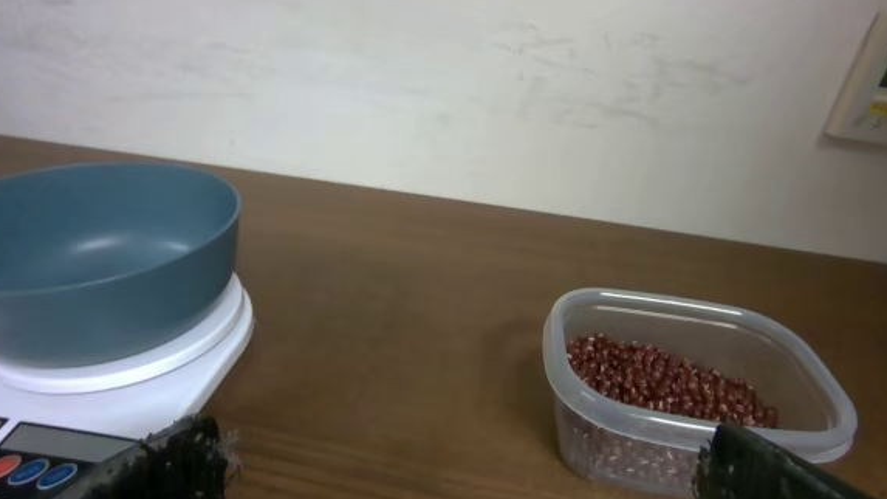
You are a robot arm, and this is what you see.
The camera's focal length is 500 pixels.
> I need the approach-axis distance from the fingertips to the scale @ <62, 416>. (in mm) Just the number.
133
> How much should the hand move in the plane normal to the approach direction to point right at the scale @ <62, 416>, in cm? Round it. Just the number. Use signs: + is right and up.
(-22, -11)
